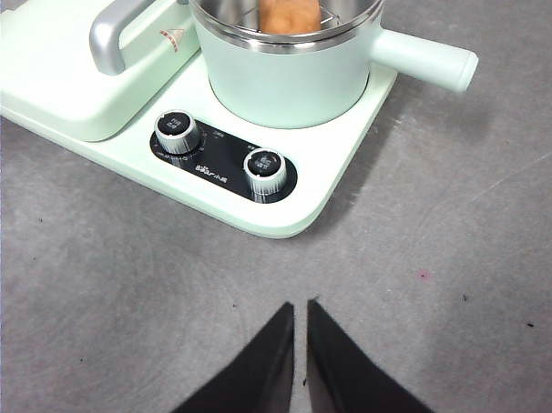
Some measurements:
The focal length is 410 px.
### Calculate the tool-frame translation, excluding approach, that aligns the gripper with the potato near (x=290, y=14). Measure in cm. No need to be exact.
left: 1 centimeter and up: 10 centimeters

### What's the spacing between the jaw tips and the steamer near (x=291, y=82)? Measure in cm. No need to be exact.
24 centimeters

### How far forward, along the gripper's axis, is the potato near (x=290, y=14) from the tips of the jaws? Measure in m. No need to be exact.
0.25 meters

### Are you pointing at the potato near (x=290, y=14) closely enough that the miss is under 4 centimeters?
no

